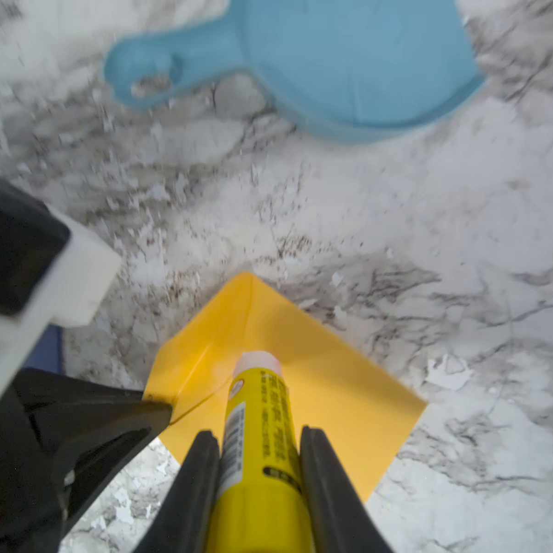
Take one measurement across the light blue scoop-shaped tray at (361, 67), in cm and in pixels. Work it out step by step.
Actual size ≈ 21.2 cm
Opposite edges: (104, 71), (478, 71)
Size in the image = 478 − 104 = 374 px
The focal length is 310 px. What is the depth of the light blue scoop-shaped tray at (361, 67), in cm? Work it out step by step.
Distance from the camera = focal length × actual size / size in the image = 310 × 21.2 / 374 = 17.6 cm
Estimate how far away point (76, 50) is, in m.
0.202
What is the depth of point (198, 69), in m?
0.171
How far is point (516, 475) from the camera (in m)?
0.178
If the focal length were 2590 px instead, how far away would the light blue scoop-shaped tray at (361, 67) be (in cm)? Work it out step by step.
Distance from the camera = focal length × actual size / size in the image = 2590 × 21.2 / 374 = 146.8 cm
